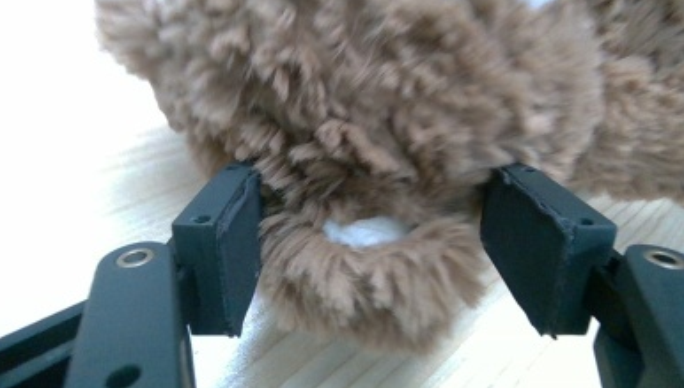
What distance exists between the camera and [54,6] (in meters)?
0.21

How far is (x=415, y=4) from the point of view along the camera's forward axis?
0.08 metres

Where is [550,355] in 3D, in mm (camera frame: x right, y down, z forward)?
(80, 62, 146)

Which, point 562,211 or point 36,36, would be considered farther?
point 36,36

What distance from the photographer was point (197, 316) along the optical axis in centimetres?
7.9

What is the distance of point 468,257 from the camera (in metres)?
0.10

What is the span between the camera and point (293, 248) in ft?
0.32

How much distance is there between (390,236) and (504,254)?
28 millimetres

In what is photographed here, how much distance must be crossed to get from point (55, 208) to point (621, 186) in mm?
209

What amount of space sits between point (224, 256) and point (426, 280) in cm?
4.7

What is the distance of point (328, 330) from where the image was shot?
0.319 ft

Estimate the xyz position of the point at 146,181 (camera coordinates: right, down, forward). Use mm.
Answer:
(-80, -5, 160)

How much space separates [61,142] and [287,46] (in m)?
0.13

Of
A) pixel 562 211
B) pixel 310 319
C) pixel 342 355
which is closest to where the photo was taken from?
pixel 562 211

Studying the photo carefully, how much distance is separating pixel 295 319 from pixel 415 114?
6.1cm

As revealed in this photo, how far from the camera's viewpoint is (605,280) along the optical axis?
0.07 m

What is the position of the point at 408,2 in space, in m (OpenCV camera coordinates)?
(0.014, -0.041, 0.082)

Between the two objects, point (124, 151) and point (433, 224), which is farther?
point (124, 151)

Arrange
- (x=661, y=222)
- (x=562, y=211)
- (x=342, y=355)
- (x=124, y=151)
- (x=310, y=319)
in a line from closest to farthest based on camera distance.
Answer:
(x=562, y=211) < (x=310, y=319) < (x=342, y=355) < (x=124, y=151) < (x=661, y=222)

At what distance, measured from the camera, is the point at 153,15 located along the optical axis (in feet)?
0.32

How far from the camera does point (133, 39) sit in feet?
0.33

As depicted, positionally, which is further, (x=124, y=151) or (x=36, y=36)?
(x=36, y=36)
